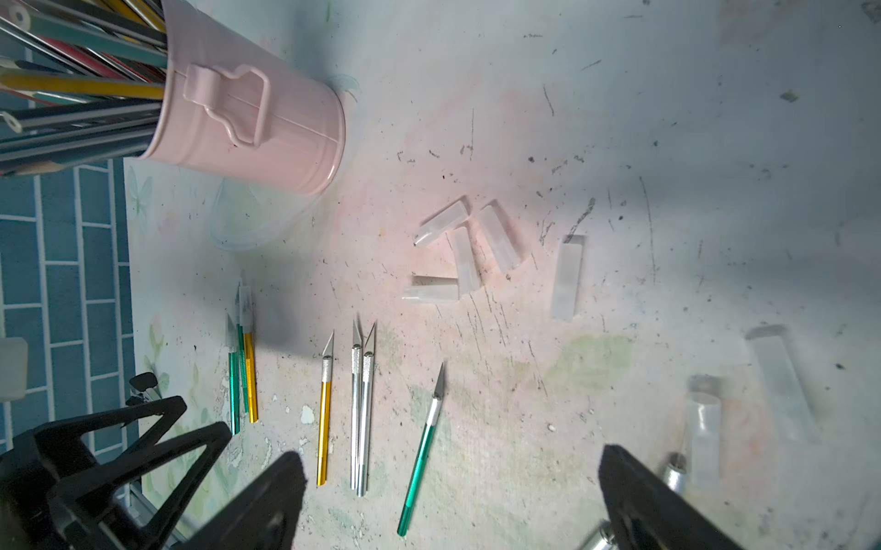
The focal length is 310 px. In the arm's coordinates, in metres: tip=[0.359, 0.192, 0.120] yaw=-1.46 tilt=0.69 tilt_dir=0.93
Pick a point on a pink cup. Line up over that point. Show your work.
Pink cup: pixel (266, 128)
Spot straight below the gripper: (539, 373)
Gap right in the image ≈ -0.161 m
Gap up in the image ≈ 0.145 m
Image right, in the arm's axes = (cos(yaw), sin(yaw)) = (cos(-1.46), sin(-1.46)) = (0.111, -0.994)
Image up, in the arm's axes = (-sin(yaw), cos(yaw)) = (0.994, 0.111)
Move = gap right × image right + gap up × image up = -0.161 × (0.111, -0.994) + 0.145 × (0.994, 0.111) = (0.126, 0.176) m
Target = tip + move = (0.359, 0.192) + (0.126, 0.176) = (0.485, 0.368) m
Length of the move = √(0.126² + 0.176²) = 0.216 m
Lined up to begin with (within 0.02 m)? 0.216 ≥ 0.02, so no
